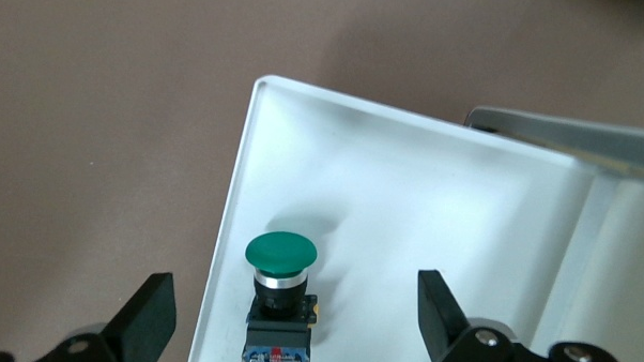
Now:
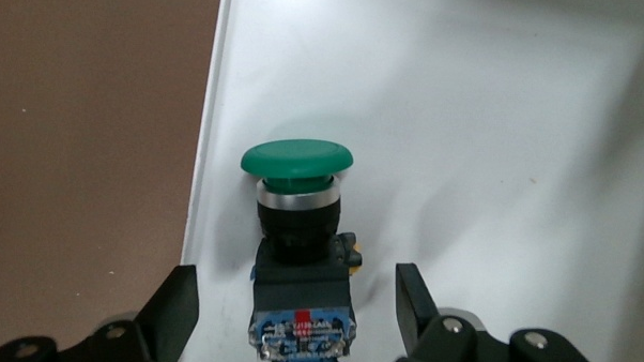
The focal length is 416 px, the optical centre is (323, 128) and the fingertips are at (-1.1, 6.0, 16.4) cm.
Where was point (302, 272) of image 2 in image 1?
[277, 325]
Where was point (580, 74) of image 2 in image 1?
[482, 202]
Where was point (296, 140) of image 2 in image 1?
[284, 235]
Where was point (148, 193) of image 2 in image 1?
[179, 231]
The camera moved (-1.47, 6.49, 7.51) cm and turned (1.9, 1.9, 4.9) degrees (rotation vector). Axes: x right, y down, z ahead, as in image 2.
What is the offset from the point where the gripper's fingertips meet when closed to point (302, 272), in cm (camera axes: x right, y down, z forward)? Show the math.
Same point in image 1: (277, 325)
Lens distortion: small
Without the rotation = (277, 325) rotated by (-1.9, -1.9, -4.9) degrees = (280, 347)
Disparity in y = 347 - 272 = 75 px
Pixels from centre = 347 - 128 = 219 px
Depth = (focal length × move down - pixels from centre × move ahead) / disparity = (416 × 6.49 - 219 × 7.51) / 75 = (2699.84 - 1644.69) / 75 = 1055.15 / 75 = 14.1 cm
Right of the camera = (x - centre x) × depth / focal length = (302 - 323) × 14.1 / 416 = -0.7 cm
Down from the camera = (y - centre y) × depth / focal length = (272 - 128) × 14.1 / 416 = 4.9 cm
Offset = (right, down, depth) - fingertips = (-0.7, 4.9, 14.1) - (-1.1, 6.0, 16.4) = (0.4, -1.1, -2.3) cm
If I closed now, would that point be between the fingertips? maybe
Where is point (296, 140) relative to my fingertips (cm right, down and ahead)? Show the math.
Same point in image 1: (284, 235)
Lens distortion: small
Without the rotation = (284, 235) rotated by (-1.9, -1.9, -4.9) degrees = (280, 254)
Disparity in y = 254 - 140 = 114 px
Pixels from centre = 254 - 128 = 126 px
Depth = (focal length × move down - pixels from centre × move ahead) / disparity = (416 × 6.49 - 126 × 7.51) / 114 = (2699.84 - 946.26) / 114 = 1753.58 / 114 = 15.4 cm
Right of the camera = (x - centre x) × depth / focal length = (296 - 323) × 15.4 / 416 = -1.0 cm
Down from the camera = (y - centre y) × depth / focal length = (140 - 128) × 15.4 / 416 = 0.4 cm
Offset = (right, down, depth) - fingertips = (-1.0, 0.4, 15.4) - (-1.1, 6.0, 16.4) = (0.1, -5.6, -1.0) cm
If I closed now, would that point be between the fingertips? no
